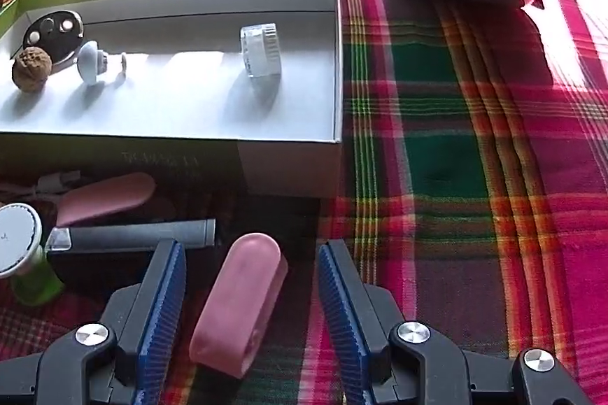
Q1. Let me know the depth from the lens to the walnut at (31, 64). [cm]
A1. 24.1

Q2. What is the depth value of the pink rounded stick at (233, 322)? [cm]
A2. 12.6

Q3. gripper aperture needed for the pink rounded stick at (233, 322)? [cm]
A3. 2.0

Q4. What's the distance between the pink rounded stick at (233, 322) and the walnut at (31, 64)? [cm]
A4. 20.3

